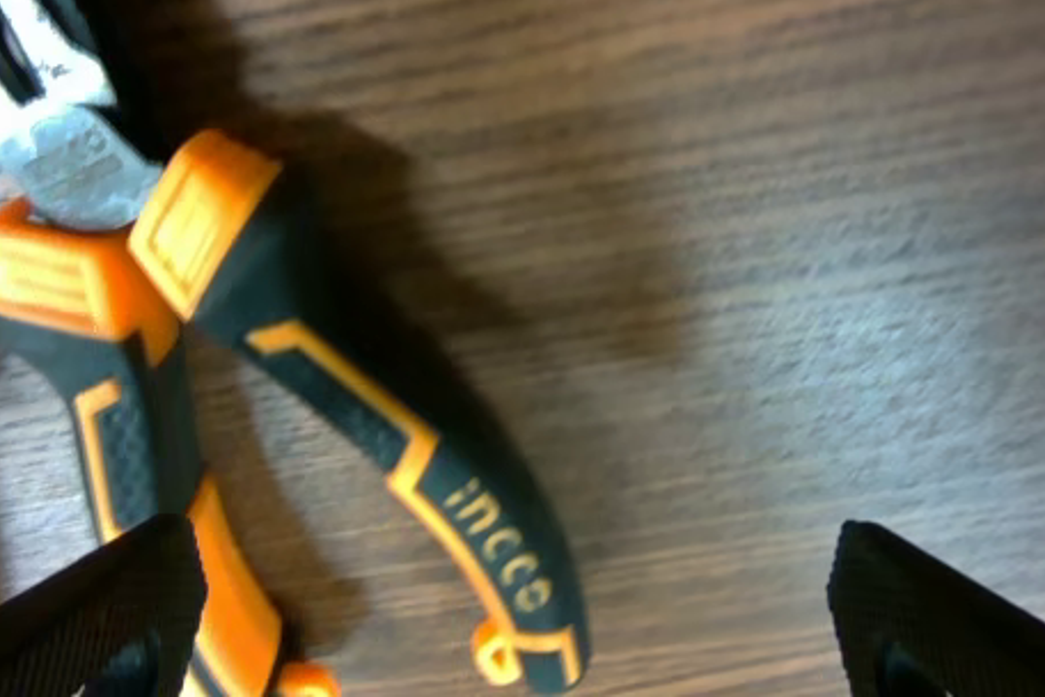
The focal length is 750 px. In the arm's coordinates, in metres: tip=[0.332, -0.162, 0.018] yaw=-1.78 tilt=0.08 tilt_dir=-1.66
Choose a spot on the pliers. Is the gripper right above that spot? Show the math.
Pliers: at (140, 248)
Going straight down, the gripper lands at: (509, 478)
Gap right in the picture ≈ -0.046 m
Gap up in the picture ≈ 0.037 m
Picture right, in the arm's axes = (cos(yaw), sin(yaw)) = (cos(-1.78), sin(-1.78)) = (-0.208, -0.978)
Picture up, in the arm's axes = (-sin(yaw), cos(yaw)) = (0.978, -0.208)
Move = gap right · picture right + gap up · picture up = -0.046 · (-0.208, -0.978) + 0.037 · (0.978, -0.208) = (0.046, 0.037) m
Target = tip + move = (0.332, -0.162) + (0.046, 0.037) = (0.378, -0.125) m
Length of the move = √(0.046² + 0.037²) = 0.059 m
Lined up (within 0.02 m)? 0.059 ≥ 0.02, so no
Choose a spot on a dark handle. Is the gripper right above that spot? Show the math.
Dark handle: at (228, 248)
Going straight down, the gripper lands at: (509, 478)
Gap right in the picture ≈ -0.035 m
Gap up in the picture ≈ 0.038 m
Picture right, in the arm's axes = (cos(yaw), sin(yaw)) = (cos(-1.78), sin(-1.78)) = (-0.208, -0.978)
Picture up, in the arm's axes = (-sin(yaw), cos(yaw)) = (0.978, -0.208)
Move = gap right · picture right + gap up · picture up = -0.035 · (-0.208, -0.978) + 0.038 · (0.978, -0.208) = (0.044, 0.026) m
Target = tip + move = (0.332, -0.162) + (0.044, 0.026) = (0.376, -0.136) m
Length of the move = √(0.044² + 0.026²) = 0.051 m
Lined up (within 0.02 m)? 0.051 ≥ 0.02, so no
